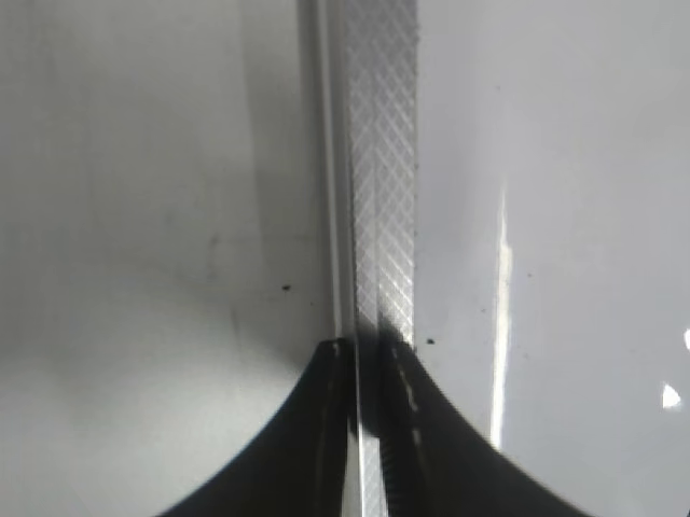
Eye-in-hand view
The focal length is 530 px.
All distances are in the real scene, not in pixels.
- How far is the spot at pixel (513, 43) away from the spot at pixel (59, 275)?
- The distance is about 10.5 centimetres.
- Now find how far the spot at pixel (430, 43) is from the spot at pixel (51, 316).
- Around 9.5 centimetres.
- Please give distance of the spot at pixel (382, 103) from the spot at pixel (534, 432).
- 10.5 centimetres or so.
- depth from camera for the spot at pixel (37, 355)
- Maybe 10.9 centimetres.
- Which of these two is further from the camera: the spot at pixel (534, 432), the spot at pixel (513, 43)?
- The spot at pixel (534, 432) is the more distant one.
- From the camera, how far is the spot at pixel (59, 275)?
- 10.6 centimetres, roughly.
